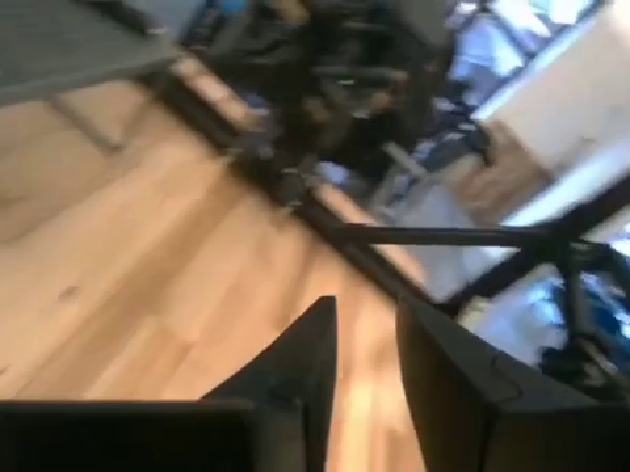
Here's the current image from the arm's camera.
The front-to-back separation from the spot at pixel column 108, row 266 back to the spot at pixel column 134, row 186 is 8 cm.
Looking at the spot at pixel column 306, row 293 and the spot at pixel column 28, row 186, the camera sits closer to the spot at pixel column 28, row 186.
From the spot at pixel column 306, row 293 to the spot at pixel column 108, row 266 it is 24 cm.
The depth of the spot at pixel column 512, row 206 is 442 cm.
